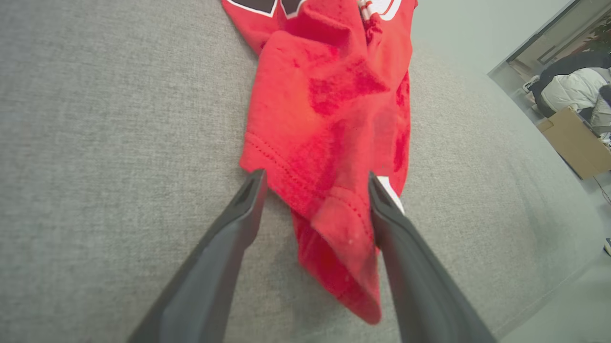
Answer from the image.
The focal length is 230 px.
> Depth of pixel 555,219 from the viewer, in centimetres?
29cm
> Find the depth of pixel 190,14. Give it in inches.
7in
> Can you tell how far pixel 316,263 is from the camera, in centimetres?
11cm
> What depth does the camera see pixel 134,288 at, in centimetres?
9cm
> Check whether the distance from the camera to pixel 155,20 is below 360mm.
yes
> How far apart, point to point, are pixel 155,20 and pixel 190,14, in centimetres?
3cm
